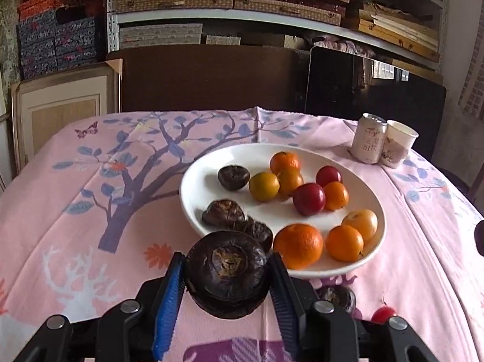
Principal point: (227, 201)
What is the 3D position of the paper cup relative to the camera, given as x, y, z in centimeters with axes x right, y down, z forward? (33.7, -11.3, 39.8)
